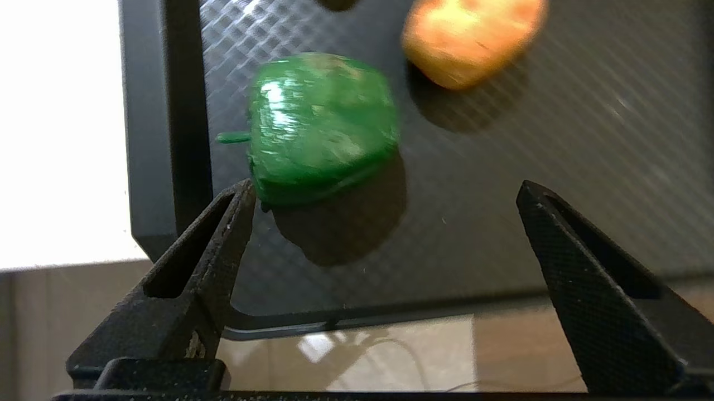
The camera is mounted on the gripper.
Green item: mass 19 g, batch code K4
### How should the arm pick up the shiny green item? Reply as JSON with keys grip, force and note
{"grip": "pinch around the body", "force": "gentle", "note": "glossy surface may slip, avoid pulling on the stem"}

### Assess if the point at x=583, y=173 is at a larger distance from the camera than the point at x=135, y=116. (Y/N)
Y.

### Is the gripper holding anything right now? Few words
No, it's open and empty

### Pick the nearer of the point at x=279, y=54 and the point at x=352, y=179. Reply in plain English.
The point at x=352, y=179 is in front.

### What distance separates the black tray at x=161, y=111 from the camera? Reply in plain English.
20.4 centimeters, roughly.

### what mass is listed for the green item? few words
19 g

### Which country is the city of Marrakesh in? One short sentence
Marrakesh is in Morocco.

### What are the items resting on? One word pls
Tray

